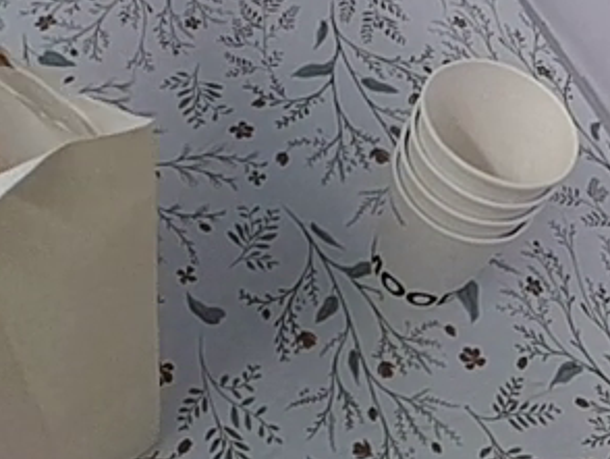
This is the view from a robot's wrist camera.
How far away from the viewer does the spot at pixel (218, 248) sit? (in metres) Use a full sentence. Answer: From the viewpoint of this photo, the spot at pixel (218, 248) is 0.468 m away.
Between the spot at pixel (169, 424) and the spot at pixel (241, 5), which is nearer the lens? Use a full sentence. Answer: Comparing the spot at pixel (241, 5) and the spot at pixel (169, 424), the smaller distance from the camera belongs to the spot at pixel (169, 424).
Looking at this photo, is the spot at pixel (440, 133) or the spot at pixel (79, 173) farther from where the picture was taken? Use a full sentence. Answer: Ranking the spot at pixel (440, 133) and the spot at pixel (79, 173) by depth, the farther comes out as the spot at pixel (440, 133).
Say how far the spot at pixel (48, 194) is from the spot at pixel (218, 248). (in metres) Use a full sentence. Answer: Measured in 3D, the distance from the spot at pixel (48, 194) to the spot at pixel (218, 248) is 0.283 m.
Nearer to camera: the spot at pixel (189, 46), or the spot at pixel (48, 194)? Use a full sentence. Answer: When the spot at pixel (189, 46) and the spot at pixel (48, 194) are compared by distance to the camera, the closer is the spot at pixel (48, 194).
